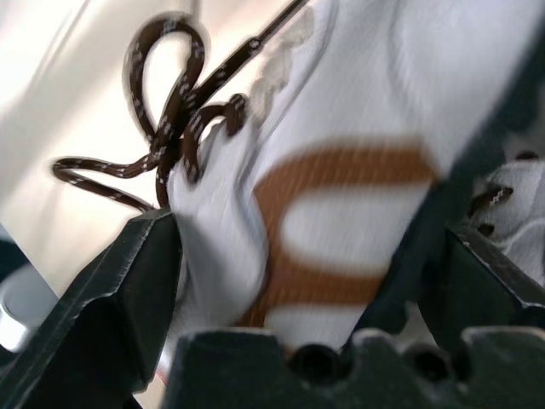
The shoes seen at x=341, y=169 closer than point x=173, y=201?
Yes
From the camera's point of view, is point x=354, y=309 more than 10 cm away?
No
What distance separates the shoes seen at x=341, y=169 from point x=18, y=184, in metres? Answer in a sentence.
In the real scene, the shoes seen at x=341, y=169 and point x=18, y=184 are separated by 0.274 m, point to point.
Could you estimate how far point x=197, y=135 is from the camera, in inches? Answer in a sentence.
From the viewpoint of this photo, point x=197, y=135 is 3.8 in away.
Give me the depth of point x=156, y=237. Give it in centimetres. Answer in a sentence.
In this image, the depth of point x=156, y=237 is roughly 7.8 cm.
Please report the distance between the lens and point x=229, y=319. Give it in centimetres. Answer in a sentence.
Seen from the camera, point x=229, y=319 lies at a depth of 8.2 cm.
